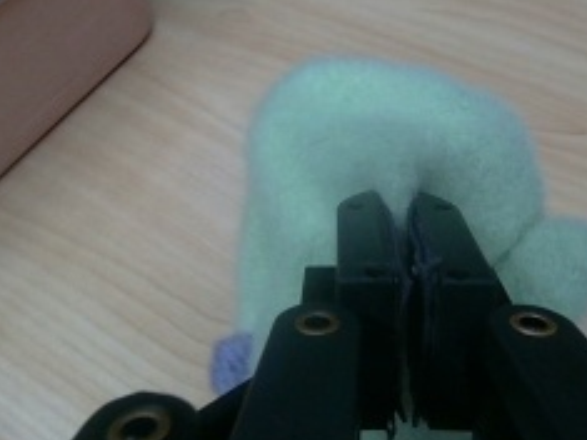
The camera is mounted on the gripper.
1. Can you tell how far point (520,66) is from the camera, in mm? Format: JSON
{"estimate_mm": 267}
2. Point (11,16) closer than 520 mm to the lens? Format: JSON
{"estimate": true}
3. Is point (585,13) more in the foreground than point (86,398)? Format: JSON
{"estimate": false}
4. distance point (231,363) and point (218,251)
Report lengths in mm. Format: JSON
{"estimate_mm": 51}
